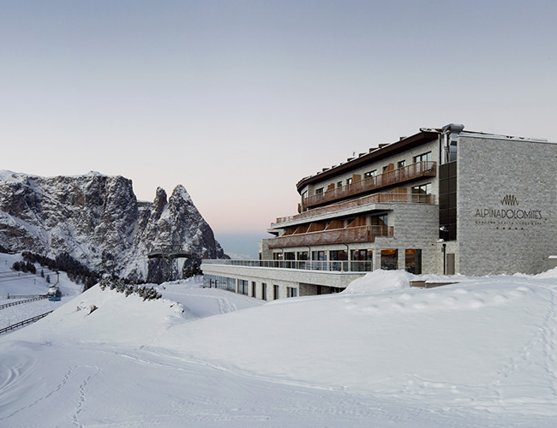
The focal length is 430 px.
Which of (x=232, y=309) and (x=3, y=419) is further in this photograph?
(x=232, y=309)

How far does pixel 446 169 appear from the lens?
101 ft

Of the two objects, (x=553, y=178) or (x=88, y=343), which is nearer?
(x=88, y=343)

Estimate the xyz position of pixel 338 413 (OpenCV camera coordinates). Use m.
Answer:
(1.34, 4.51, 9.74)

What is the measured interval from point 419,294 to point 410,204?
1426cm

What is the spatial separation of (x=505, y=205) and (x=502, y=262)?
4.03 metres

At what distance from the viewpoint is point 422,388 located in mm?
11141

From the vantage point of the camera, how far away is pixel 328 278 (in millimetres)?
29797

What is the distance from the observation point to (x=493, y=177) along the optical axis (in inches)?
1204

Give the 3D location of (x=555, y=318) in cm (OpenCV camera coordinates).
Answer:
(883, 334, 1377)

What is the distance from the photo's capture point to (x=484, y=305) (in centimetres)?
1565

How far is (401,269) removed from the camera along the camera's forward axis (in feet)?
100

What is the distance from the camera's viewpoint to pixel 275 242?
1953 inches

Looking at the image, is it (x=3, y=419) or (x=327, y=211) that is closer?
(x=3, y=419)

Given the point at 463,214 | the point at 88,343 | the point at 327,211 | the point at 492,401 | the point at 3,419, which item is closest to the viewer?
the point at 492,401

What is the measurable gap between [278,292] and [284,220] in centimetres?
1430

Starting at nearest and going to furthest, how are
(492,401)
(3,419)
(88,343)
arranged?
1. (492,401)
2. (3,419)
3. (88,343)

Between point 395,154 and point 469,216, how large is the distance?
8.83m

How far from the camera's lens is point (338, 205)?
37.7 meters

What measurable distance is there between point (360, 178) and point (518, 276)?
17656mm

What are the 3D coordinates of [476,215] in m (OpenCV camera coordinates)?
(13.79, 0.09, 30.05)

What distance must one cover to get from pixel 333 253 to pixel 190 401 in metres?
26.7

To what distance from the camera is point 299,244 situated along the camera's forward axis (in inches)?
1676
